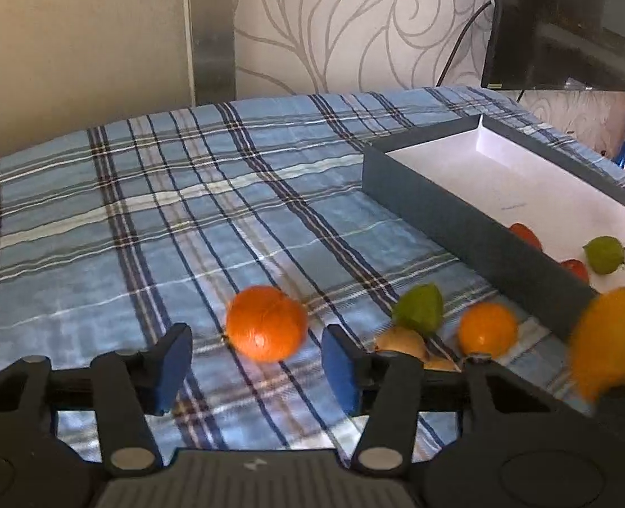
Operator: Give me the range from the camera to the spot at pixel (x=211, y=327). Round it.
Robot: I'd say 21 cm.
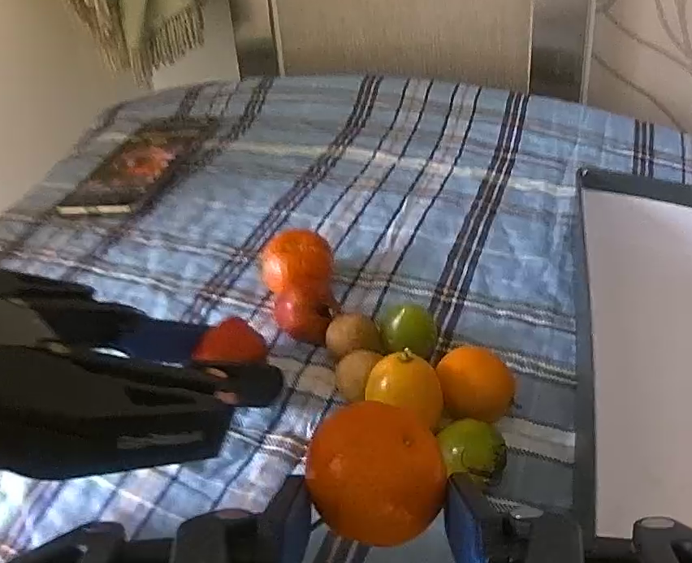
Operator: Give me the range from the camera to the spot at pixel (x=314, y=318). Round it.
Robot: I'd say 28 cm.
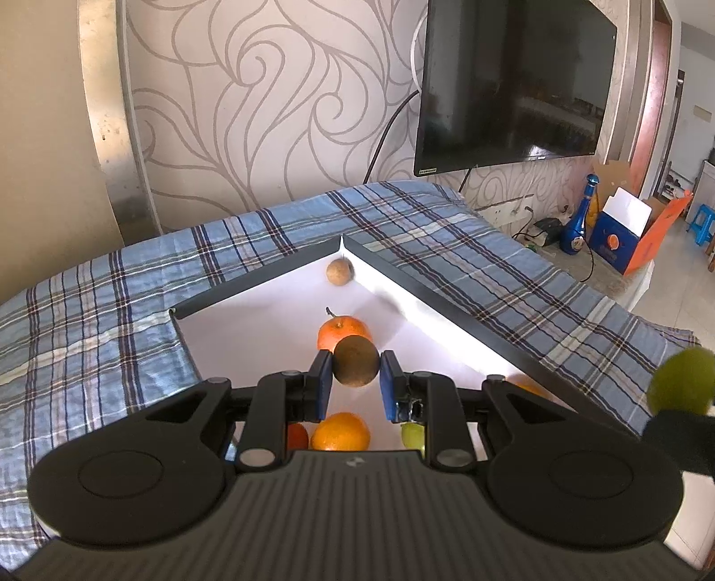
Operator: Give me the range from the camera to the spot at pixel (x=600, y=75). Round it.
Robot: I'd say 72 cm.
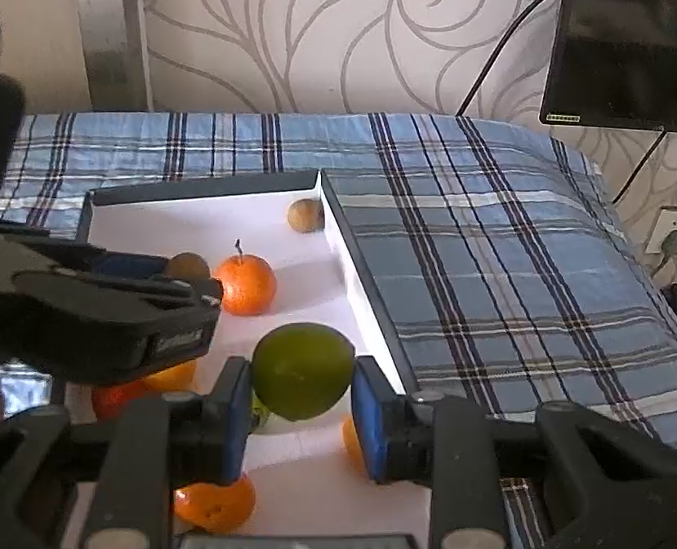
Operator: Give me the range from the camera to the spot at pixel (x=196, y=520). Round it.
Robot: I'd say 23 cm.
